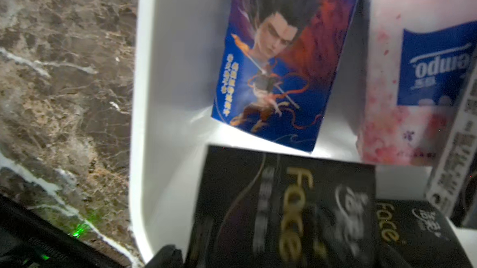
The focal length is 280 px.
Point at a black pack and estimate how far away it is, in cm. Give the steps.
Position in the image: (278, 211)
Endpoints: (194, 213), (375, 246)
Size in pixels = √((375 − 194)² + (246 − 213)²) = 184 px
Real size ≈ 5.3 cm
Depth = focal length × real size ÷ size in pixels = 280 × 5.3 ÷ 184 = 8.1 cm
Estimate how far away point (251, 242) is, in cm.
7.8
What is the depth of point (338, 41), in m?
0.11
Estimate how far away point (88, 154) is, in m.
0.19
